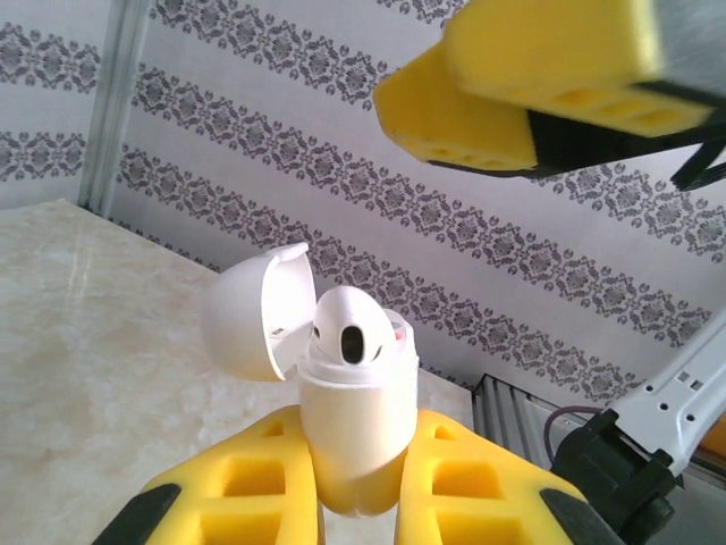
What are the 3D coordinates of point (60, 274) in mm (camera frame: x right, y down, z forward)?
(-354, -2, 530)

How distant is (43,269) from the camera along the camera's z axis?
524 mm

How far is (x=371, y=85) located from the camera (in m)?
0.638

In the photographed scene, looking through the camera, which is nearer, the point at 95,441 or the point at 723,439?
the point at 95,441

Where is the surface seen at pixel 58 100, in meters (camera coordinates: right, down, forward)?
(-0.428, -0.253, 0.635)

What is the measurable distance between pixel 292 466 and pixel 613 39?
90mm

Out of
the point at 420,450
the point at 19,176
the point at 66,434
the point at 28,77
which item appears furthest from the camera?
the point at 19,176

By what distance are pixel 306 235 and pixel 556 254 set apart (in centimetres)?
38.2

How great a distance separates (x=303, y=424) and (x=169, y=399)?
39.6 centimetres

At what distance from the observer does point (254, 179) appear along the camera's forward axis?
71.5 cm

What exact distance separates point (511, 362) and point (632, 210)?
28.5 centimetres

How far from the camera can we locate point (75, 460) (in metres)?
0.332

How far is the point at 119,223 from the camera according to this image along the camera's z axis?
784 mm

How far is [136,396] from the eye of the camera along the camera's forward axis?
41.0 centimetres

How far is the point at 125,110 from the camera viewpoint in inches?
28.30

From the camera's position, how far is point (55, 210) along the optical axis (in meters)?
0.664

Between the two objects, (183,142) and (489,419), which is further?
(183,142)
